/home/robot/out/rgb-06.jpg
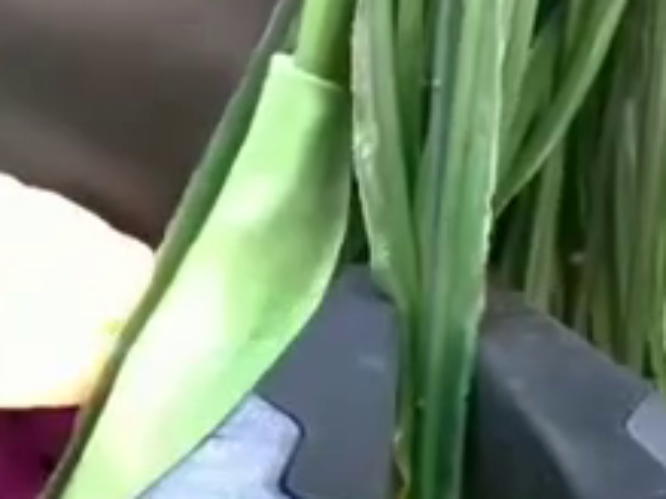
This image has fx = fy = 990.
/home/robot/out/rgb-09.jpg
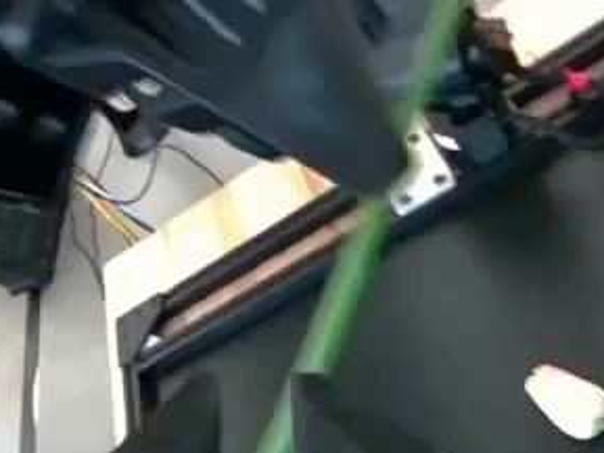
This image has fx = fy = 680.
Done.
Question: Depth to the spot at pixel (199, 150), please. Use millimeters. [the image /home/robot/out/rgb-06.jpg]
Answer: About 134mm

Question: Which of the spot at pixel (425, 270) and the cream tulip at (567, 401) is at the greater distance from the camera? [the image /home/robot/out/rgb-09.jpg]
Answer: The spot at pixel (425, 270)

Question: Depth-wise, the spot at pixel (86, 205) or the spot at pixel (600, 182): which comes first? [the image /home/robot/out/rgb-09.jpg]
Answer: The spot at pixel (600, 182)

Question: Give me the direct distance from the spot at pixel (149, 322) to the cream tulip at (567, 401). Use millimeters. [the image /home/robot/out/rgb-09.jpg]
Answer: About 373mm

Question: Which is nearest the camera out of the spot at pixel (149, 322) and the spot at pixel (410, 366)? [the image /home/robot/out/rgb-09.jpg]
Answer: The spot at pixel (410, 366)

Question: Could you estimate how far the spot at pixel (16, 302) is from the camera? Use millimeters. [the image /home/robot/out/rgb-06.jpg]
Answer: About 117mm

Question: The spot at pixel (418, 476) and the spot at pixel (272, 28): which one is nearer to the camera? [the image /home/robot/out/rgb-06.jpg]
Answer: The spot at pixel (418, 476)

